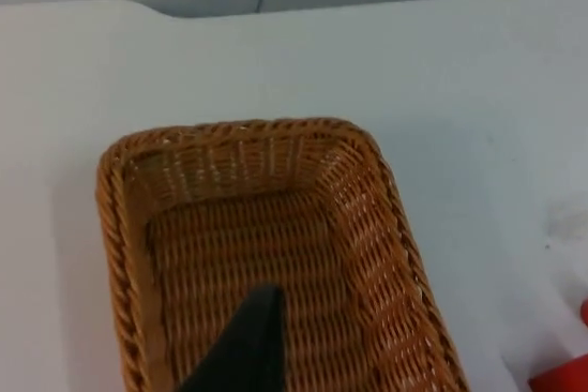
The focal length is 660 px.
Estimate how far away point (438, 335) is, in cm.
39.3
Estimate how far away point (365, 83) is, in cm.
58.8
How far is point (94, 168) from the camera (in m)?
0.46
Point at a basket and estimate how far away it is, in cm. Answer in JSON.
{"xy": [215, 210], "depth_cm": 45.4}
